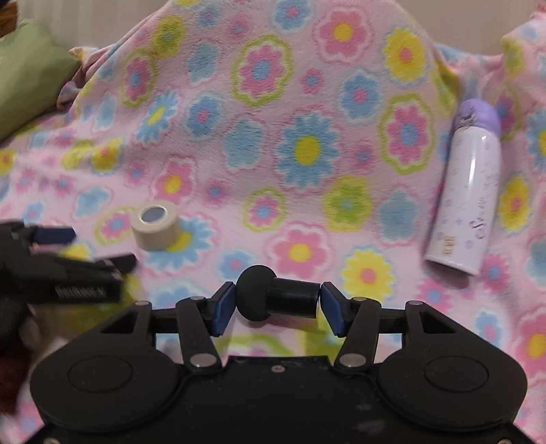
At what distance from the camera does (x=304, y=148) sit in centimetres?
24.5

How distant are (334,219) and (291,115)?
0.114m

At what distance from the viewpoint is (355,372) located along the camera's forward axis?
52 millimetres

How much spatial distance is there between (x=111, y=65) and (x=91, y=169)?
0.509 feet

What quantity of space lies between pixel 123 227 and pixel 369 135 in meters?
0.266

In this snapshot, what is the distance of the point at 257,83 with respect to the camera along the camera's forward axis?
9.31 inches

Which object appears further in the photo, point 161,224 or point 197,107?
point 197,107

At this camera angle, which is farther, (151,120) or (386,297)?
(151,120)

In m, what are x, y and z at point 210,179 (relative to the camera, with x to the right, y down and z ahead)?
(-0.075, -0.049, 0.265)

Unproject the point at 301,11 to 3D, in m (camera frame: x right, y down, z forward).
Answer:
(0.023, -0.229, 0.201)

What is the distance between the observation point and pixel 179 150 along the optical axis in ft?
0.874

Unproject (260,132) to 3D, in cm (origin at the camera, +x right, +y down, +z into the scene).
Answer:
(-2.1, -9.5, 24.9)

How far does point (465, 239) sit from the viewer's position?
0.186 m

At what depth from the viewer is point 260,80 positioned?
23.5 centimetres

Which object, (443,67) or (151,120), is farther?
(151,120)

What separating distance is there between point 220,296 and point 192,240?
129mm

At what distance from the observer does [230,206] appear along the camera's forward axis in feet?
0.867

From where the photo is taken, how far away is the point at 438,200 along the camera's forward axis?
9.25 inches

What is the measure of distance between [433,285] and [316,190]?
15.2 cm

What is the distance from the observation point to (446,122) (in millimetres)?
220

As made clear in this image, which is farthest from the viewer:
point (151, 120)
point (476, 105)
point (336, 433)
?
point (151, 120)

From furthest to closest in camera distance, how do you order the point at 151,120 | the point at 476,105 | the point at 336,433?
the point at 151,120, the point at 476,105, the point at 336,433

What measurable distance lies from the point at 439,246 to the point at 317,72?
0.207 meters
